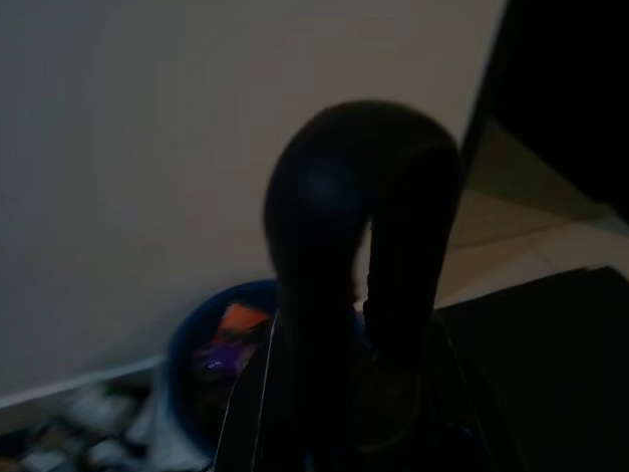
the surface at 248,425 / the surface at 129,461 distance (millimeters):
654
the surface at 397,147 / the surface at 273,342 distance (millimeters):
43
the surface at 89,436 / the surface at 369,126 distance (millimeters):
708
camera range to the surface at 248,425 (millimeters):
66
